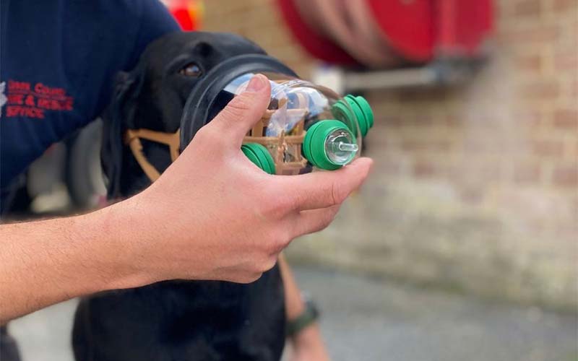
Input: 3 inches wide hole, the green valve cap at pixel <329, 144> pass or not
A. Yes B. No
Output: A
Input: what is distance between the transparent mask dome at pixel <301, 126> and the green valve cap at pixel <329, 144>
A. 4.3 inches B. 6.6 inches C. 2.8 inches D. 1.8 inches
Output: D
